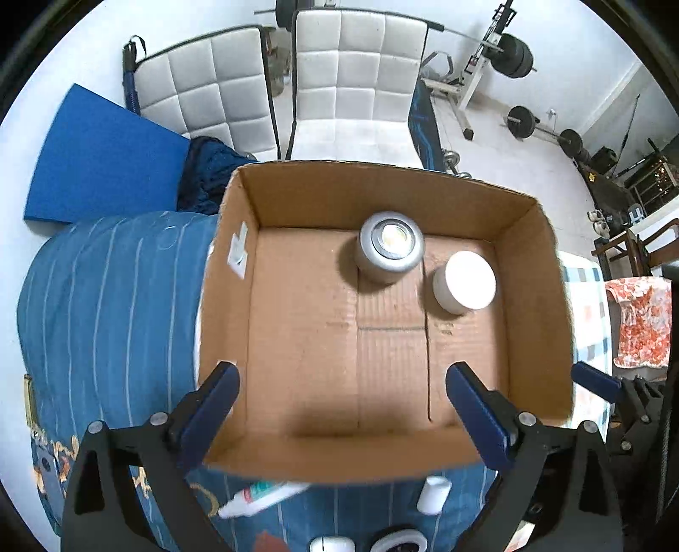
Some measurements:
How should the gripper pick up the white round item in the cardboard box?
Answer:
Lower the open jaws around its sides, close them gently, and lift it straight up clear of the box walls.
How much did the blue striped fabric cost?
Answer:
Can't tell from the photo.
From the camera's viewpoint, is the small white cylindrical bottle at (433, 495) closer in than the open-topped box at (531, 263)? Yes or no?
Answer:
Yes.
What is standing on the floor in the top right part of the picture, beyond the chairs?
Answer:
Weightlifting equipment with barbells
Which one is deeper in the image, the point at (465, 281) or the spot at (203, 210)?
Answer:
The spot at (203, 210).
